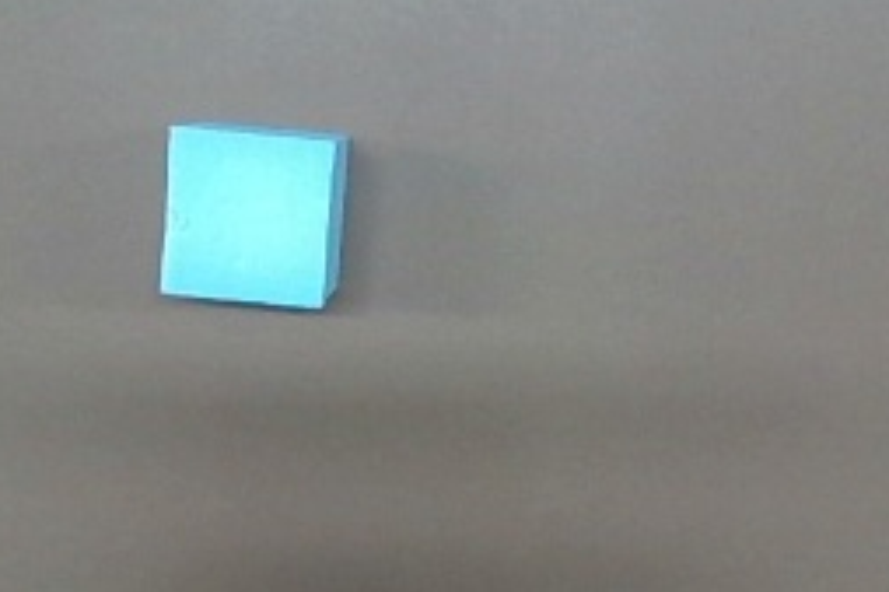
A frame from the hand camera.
Prompt: Let's figure out how wide the blue block at (250, 229) is. Use m. A rough figure will do.
Response: 0.06

